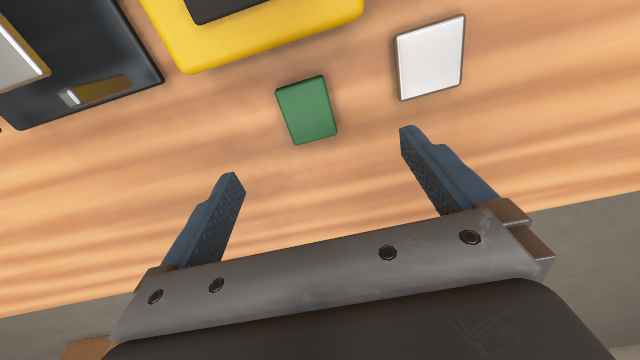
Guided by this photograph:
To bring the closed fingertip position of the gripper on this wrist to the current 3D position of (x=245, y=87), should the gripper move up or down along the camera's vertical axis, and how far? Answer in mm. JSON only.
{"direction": "up", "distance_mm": 72}

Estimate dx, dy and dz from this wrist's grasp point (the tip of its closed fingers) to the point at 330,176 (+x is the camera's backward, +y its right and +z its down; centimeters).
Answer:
(-10.7, 1.5, 0.8)

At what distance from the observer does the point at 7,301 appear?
0.390 m

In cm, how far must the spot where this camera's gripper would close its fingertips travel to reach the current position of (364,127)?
9.8

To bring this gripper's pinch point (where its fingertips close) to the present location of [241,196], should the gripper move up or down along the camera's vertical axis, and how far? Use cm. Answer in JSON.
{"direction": "down", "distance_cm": 2.3}

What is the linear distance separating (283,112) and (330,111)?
42 mm

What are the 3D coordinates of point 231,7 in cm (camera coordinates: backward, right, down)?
(-14.0, -5.4, -10.6)

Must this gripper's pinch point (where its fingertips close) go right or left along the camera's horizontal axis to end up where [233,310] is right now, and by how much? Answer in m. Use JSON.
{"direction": "left", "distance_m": 0.020}

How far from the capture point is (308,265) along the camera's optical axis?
0.064 m

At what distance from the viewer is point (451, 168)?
0.321ft

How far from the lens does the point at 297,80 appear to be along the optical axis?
0.203m

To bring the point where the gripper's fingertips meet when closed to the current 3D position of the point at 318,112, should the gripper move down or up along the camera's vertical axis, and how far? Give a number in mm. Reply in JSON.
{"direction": "up", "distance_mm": 49}

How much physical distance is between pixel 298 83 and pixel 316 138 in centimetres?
5.2

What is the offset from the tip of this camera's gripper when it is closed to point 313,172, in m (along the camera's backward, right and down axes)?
(-0.104, -0.005, 0.003)

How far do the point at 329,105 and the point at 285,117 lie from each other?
4.1 centimetres

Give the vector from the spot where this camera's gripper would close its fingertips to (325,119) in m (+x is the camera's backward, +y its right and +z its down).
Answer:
(-0.056, 0.008, -0.044)

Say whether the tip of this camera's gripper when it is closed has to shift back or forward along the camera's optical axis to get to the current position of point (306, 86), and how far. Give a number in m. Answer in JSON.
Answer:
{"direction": "forward", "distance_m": 0.040}

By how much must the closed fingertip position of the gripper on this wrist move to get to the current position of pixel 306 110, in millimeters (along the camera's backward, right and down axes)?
(-51, -10, -51)

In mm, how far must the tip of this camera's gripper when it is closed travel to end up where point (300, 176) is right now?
109

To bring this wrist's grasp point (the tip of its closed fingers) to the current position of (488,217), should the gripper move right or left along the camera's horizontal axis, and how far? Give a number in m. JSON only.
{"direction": "right", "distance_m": 0.047}
